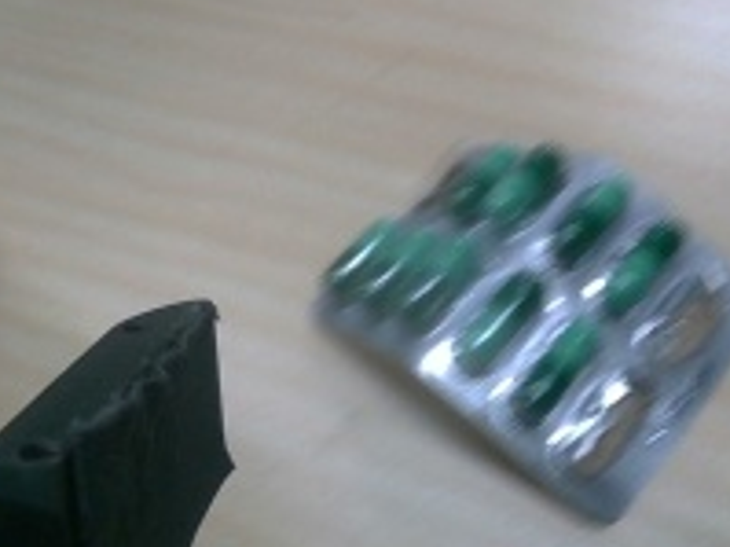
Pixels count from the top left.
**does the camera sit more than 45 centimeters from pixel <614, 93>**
no

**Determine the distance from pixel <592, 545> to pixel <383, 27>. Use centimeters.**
approx. 15 centimeters

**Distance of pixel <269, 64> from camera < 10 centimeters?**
no

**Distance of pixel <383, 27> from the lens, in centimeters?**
approx. 22 centimeters

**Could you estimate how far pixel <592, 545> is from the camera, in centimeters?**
approx. 14 centimeters

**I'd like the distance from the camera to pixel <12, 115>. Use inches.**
approx. 9 inches

